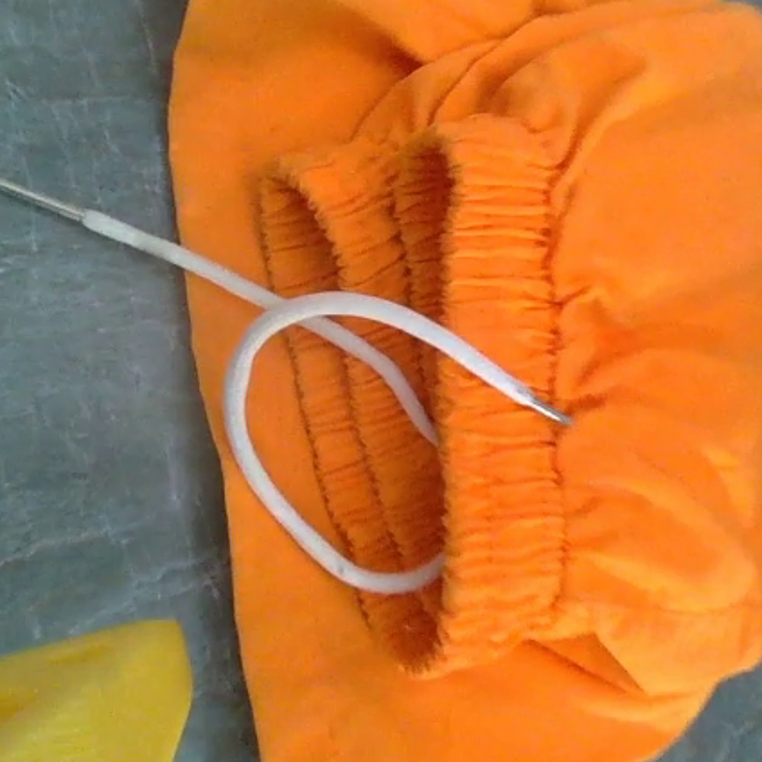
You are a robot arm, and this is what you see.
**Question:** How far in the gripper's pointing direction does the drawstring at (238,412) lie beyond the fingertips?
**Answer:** 8.6 cm.

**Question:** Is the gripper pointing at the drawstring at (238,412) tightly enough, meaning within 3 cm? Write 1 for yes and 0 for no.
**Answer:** 0

